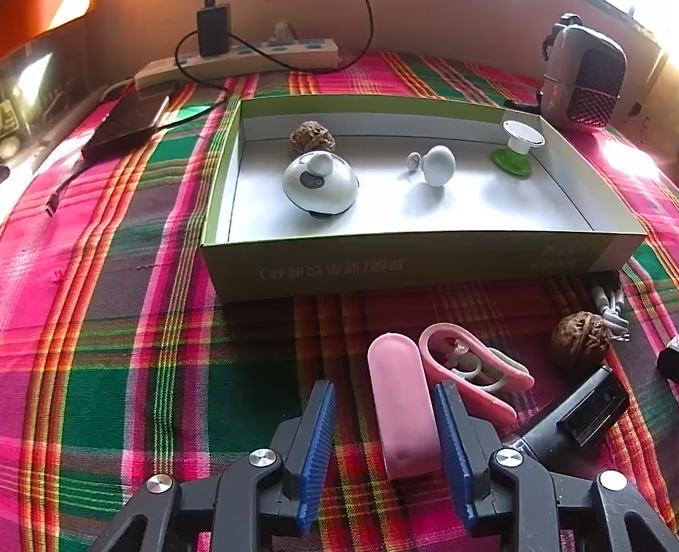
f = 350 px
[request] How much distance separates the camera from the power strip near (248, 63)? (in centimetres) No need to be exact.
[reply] 36cm, roughly.
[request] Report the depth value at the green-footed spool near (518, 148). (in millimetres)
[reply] Somewhere near 221mm.
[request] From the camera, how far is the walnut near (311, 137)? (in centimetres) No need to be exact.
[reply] Depth: 20cm.
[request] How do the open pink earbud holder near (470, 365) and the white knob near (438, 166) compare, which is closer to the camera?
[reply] The open pink earbud holder is closest.
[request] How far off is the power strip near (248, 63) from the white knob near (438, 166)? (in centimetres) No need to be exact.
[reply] Looks like 30cm.
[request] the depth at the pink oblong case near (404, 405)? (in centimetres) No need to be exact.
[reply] Approximately 10cm.
